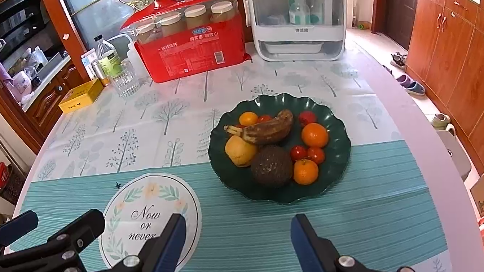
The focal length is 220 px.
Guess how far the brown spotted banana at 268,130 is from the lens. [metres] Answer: 0.319 metres.
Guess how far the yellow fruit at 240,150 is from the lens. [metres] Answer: 0.333 metres.
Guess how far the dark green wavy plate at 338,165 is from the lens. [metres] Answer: 0.315 metres.
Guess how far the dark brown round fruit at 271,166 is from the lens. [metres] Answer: 0.301 metres.
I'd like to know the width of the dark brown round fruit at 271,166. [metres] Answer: 0.060 metres.
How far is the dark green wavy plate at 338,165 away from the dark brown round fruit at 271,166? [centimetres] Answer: 11.1 centimetres.
